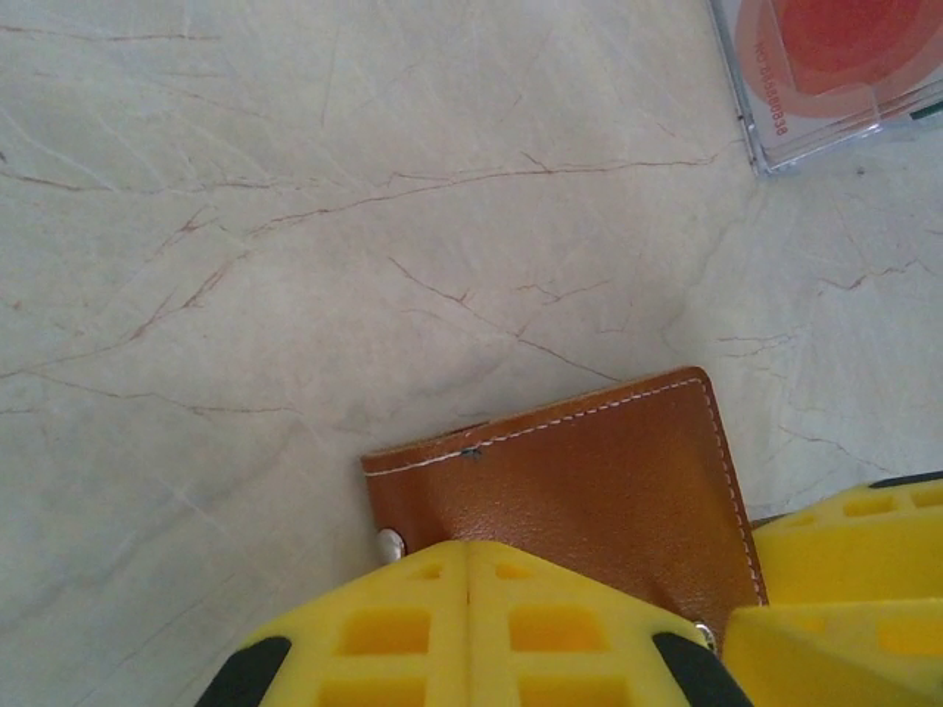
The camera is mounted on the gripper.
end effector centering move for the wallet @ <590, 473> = right: 0.9 in, up: 0.2 in
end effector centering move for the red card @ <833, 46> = right: 3.9 in, up: 3.1 in
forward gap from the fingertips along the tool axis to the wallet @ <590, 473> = 0.7 in
